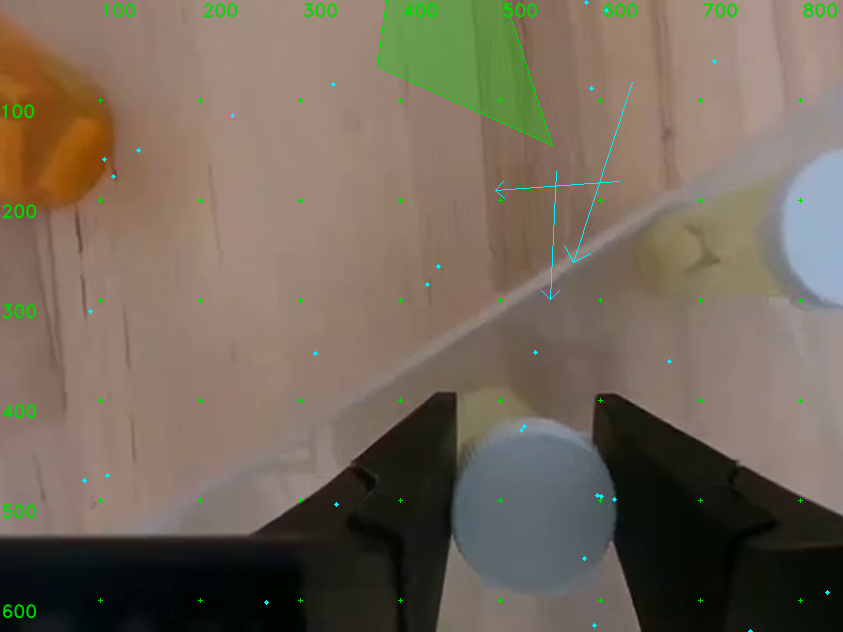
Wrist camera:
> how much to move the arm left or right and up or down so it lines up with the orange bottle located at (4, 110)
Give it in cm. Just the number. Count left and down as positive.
11.0, -5.4
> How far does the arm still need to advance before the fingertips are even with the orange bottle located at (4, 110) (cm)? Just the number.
3.2
